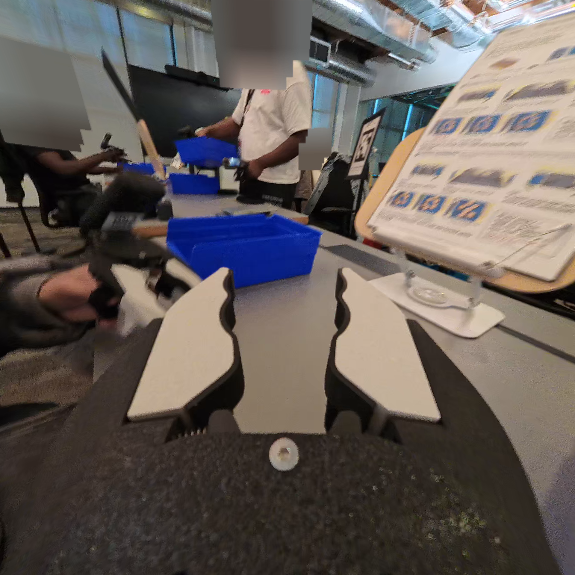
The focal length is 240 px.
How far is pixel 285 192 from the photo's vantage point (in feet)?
4.578

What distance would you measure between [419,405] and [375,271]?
0.604m

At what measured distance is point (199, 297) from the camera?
0.331 ft

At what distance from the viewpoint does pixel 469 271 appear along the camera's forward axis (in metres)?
0.353

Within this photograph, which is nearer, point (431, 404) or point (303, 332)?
point (431, 404)

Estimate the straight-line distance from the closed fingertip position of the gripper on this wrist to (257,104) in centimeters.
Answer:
145.6

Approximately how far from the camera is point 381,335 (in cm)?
8.3

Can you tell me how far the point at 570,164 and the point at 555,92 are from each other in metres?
0.130

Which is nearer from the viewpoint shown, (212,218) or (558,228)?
(558,228)

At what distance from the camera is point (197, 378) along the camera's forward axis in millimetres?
68

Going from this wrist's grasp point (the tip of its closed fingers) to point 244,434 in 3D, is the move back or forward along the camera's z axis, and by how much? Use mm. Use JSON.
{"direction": "back", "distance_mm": 91}

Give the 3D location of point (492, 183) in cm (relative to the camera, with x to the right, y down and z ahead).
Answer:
(30.6, -15.5, 36.0)

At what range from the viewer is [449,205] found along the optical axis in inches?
15.45

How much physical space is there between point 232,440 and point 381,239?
47.2cm

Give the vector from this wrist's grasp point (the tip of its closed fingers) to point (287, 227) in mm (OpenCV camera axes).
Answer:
(-1, -151, 503)

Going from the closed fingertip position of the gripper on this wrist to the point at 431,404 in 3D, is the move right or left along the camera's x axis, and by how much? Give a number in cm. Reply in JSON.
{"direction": "right", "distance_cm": 3.8}

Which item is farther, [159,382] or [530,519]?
[159,382]

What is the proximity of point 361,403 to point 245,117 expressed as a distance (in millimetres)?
1650

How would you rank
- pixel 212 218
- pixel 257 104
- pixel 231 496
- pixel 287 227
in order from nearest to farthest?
pixel 231 496
pixel 212 218
pixel 287 227
pixel 257 104

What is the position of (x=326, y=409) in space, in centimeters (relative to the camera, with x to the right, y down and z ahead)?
(4.2, 13.1, 25.7)

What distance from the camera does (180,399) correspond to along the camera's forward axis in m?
0.063

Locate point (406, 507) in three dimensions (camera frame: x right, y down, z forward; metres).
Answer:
(0.021, 0.039, 0.043)

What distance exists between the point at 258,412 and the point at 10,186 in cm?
256.9

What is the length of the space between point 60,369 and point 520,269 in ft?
5.375

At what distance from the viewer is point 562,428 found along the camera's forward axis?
26.0 centimetres

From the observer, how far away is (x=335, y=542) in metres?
0.039

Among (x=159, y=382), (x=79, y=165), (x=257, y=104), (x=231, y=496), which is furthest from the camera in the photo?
(x=79, y=165)
